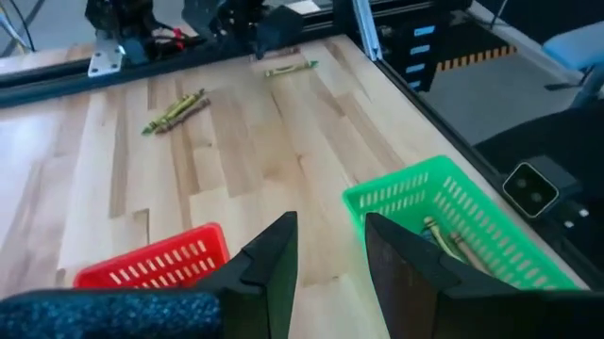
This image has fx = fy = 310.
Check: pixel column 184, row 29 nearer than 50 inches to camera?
yes
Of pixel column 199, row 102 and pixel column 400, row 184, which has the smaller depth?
pixel column 400, row 184
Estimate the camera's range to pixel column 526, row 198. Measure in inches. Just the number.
11
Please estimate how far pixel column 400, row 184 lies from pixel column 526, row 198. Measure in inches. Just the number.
5
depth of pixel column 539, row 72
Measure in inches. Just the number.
74
